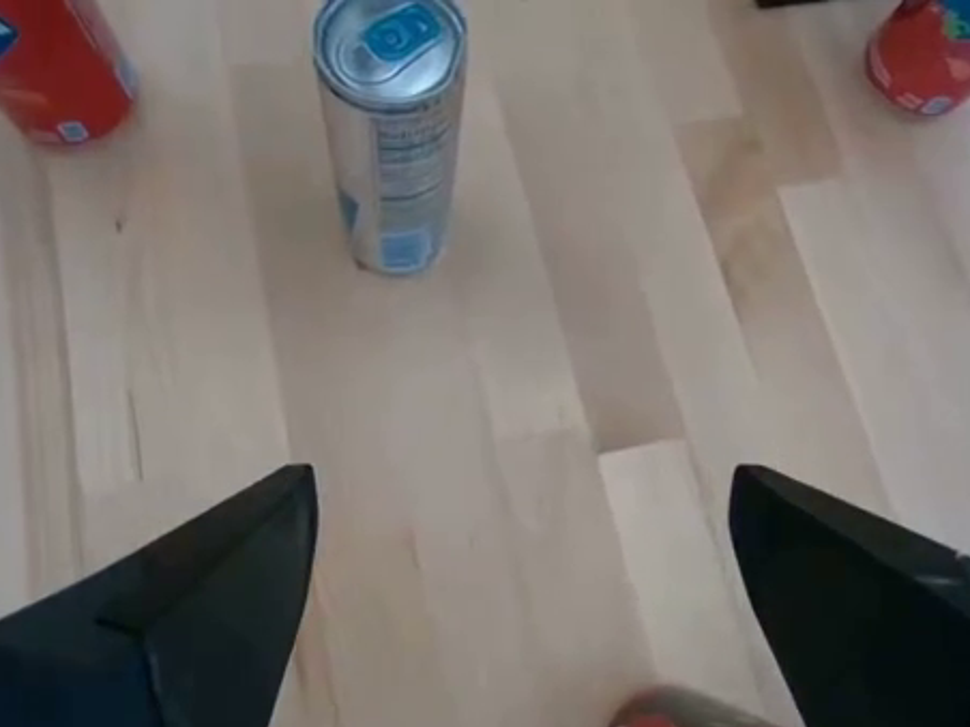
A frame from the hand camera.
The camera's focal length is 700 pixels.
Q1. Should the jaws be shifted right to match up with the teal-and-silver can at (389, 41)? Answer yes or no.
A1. no

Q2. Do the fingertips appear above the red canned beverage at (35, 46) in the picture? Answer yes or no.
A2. No.

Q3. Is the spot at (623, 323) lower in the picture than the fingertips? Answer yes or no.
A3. No.

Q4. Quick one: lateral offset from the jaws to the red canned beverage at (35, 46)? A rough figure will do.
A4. It comes to 189 millimetres to the left.

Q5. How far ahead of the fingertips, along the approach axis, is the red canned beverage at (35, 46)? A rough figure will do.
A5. Approximately 220 millimetres.

